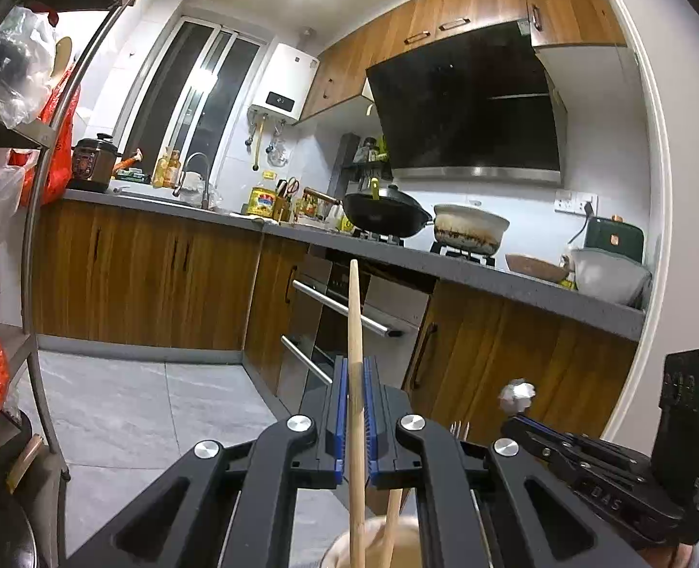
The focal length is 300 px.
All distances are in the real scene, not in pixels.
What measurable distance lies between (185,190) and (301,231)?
1.015m

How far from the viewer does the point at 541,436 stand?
14.5 cm

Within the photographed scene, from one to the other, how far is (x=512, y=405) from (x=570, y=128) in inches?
46.57

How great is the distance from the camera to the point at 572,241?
81.0cm

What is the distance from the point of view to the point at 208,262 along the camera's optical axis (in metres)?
1.316

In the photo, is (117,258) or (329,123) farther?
(329,123)

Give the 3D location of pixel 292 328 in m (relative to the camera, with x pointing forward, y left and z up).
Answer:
(1.090, 0.213, -0.167)

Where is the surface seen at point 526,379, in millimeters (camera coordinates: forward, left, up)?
(423, -301, -160)

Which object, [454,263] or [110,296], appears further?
[110,296]

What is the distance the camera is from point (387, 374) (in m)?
0.682

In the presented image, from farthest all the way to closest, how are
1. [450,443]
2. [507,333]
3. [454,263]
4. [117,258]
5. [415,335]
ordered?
[117,258], [415,335], [454,263], [507,333], [450,443]

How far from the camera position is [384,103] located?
1262 mm

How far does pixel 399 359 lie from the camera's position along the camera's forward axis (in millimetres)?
658

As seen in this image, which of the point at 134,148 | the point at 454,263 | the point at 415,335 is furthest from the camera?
the point at 134,148

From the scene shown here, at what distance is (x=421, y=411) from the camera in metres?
0.588

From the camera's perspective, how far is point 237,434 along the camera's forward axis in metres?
0.978

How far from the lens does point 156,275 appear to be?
1172 millimetres

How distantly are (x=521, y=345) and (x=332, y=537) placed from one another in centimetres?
72.7

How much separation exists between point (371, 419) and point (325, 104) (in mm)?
1828

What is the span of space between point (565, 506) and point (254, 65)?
2520 mm

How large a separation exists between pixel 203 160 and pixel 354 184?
0.984 meters

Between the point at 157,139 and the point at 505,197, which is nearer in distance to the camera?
the point at 505,197

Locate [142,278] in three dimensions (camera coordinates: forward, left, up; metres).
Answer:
(1.131, 0.958, 0.036)
